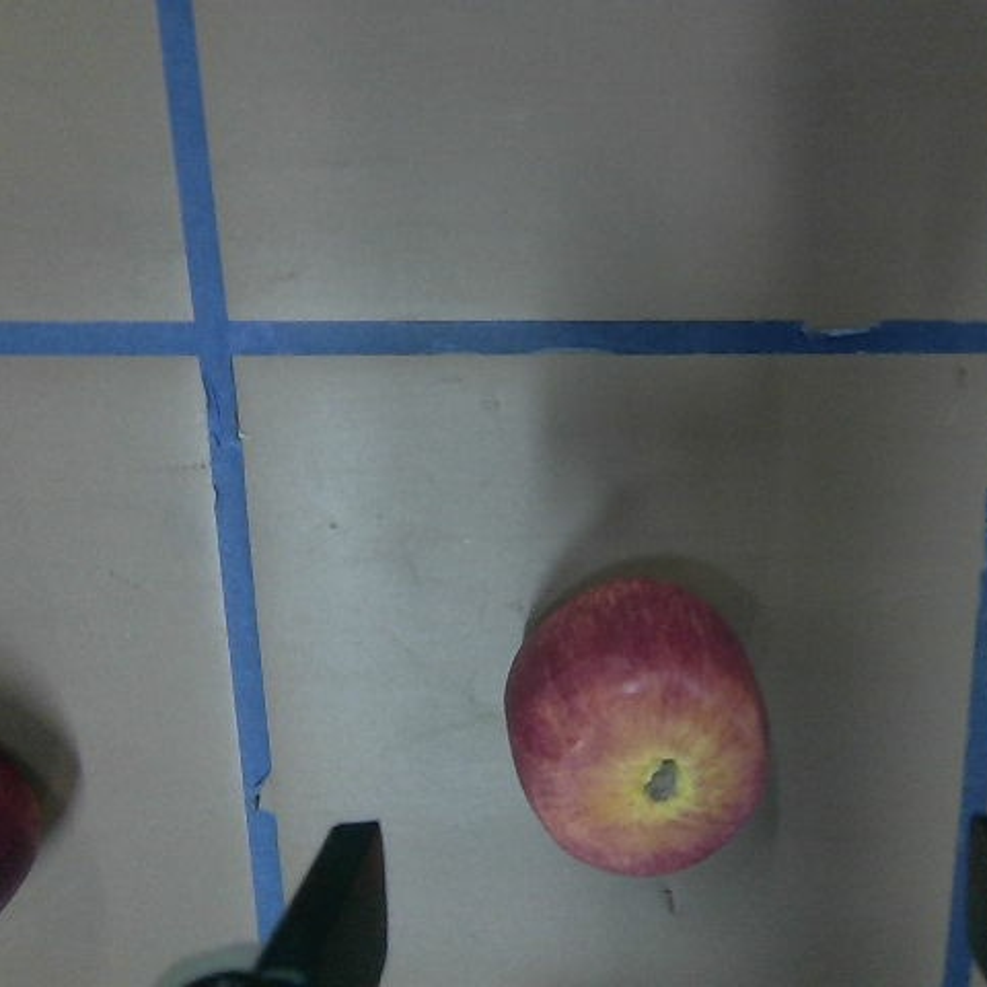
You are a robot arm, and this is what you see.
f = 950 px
What's the spacing between the jaw tips and the apple near [634, 704]? No need to be exact. Tell me briefly.
My estimate: 84 millimetres.
